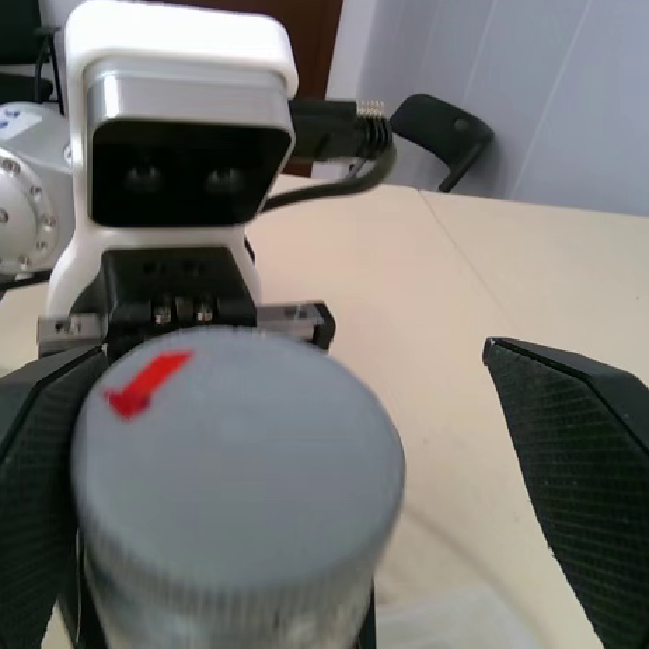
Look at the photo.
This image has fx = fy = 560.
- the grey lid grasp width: 4.5 cm
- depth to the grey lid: 7.0 cm
